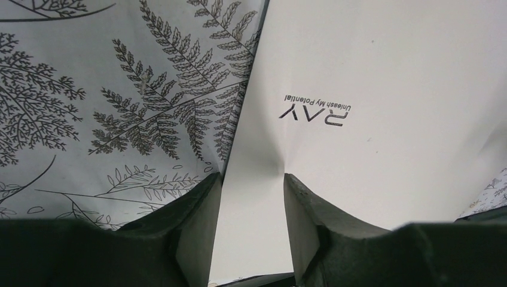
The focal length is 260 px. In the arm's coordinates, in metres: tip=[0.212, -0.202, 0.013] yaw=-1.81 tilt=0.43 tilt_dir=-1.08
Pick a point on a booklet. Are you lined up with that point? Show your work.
Booklet: pixel (370, 72)
Going straight down, the gripper lands at: (249, 174)
Error right in the picture ~ 0.064 m
Error up in the picture ~ 0.057 m
Picture right, in the arm's axes = (cos(yaw), sin(yaw)) = (cos(-1.81), sin(-1.81)) = (-0.237, -0.972)
Picture up, in the arm's axes = (-sin(yaw), cos(yaw)) = (0.972, -0.237)
Move = error right * picture right + error up * picture up = 0.064 * (-0.237, -0.972) + 0.057 * (0.972, -0.237) = (0.040, -0.076) m
Target = tip + move = (0.212, -0.202) + (0.040, -0.076) = (0.252, -0.278) m
Distance to move = sqrt(0.040**2 + (-0.076)**2) = 0.086 m
Lined up (within 0.02 m)? 0.086 >= 0.02, so no
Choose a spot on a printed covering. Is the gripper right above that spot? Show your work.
Printed covering: pixel (119, 89)
Going straight down, the gripper lands at: (249, 174)
Error right in the picture ~ -0.054 m
Error up in the picture ~ 0.059 m
Picture right, in the arm's axes = (cos(yaw), sin(yaw)) = (cos(-1.81), sin(-1.81)) = (-0.237, -0.972)
Picture up, in the arm's axes = (-sin(yaw), cos(yaw)) = (0.972, -0.237)
Move = error right * picture right + error up * picture up = -0.054 * (-0.237, -0.972) + 0.059 * (0.972, -0.237) = (0.070, 0.039) m
Target = tip + move = (0.212, -0.202) + (0.070, 0.039) = (0.282, -0.163) m
Distance to move = sqrt(0.070**2 + 0.039**2) = 0.080 m
Lined up (within 0.02 m)? 0.080 >= 0.02, so no
